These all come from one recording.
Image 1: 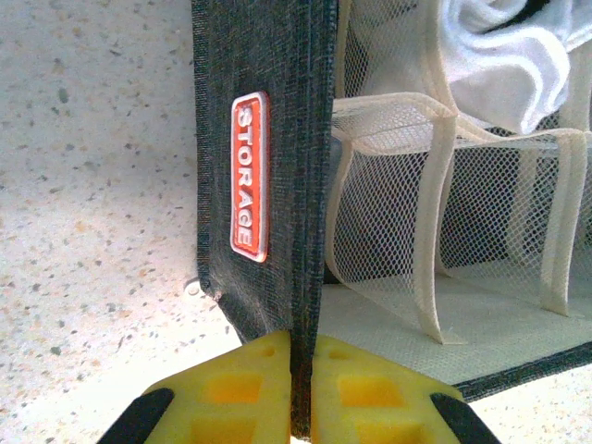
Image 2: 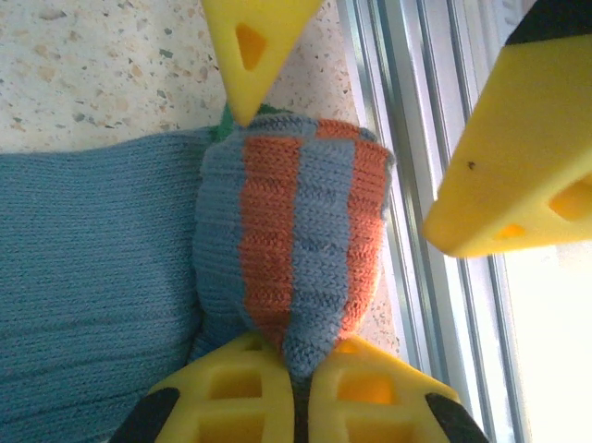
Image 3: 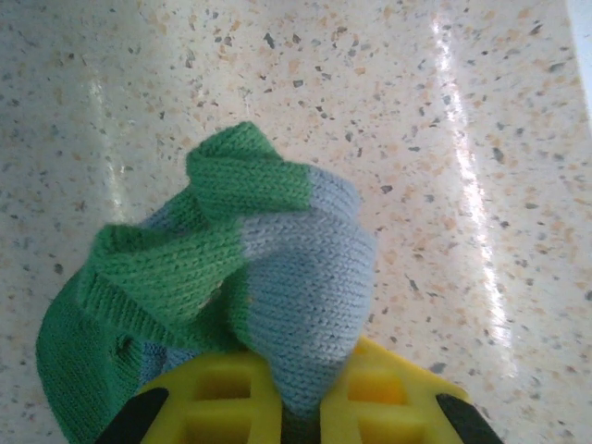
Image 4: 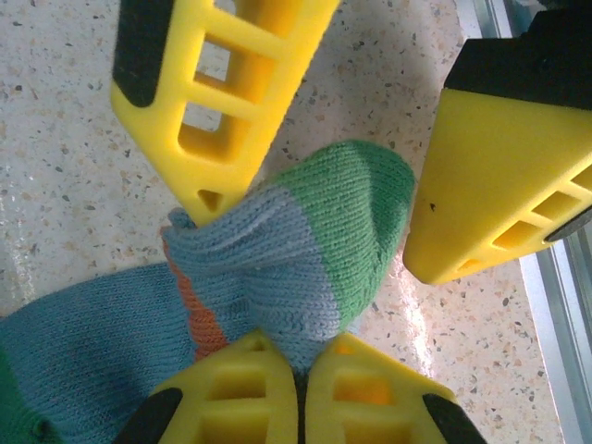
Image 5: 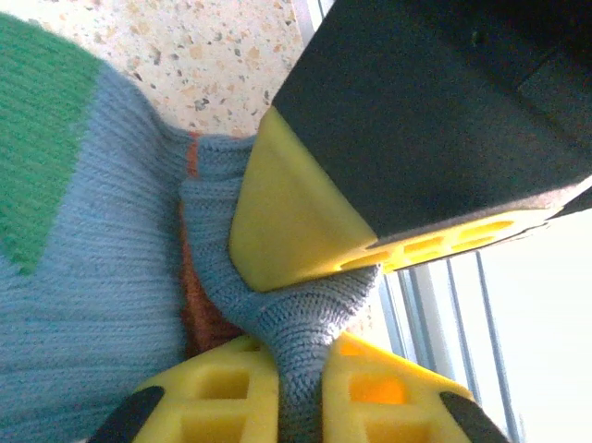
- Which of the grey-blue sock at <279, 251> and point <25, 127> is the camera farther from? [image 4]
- point <25, 127>
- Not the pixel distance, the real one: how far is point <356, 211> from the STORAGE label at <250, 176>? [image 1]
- roughly 8.5 centimetres
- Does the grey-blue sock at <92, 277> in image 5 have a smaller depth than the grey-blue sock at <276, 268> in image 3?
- no
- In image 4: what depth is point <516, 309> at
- roughly 14.6 centimetres
